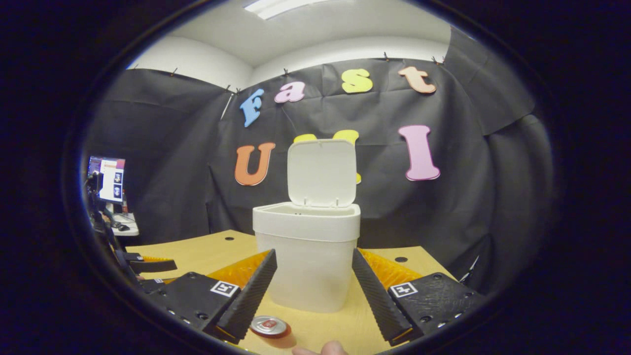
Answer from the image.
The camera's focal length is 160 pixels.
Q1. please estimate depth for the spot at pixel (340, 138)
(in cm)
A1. Roughly 74 cm

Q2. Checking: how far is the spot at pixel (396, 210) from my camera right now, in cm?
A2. Roughly 62 cm

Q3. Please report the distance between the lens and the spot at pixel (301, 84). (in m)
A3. Roughly 0.88 m

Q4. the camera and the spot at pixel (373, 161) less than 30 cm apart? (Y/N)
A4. N

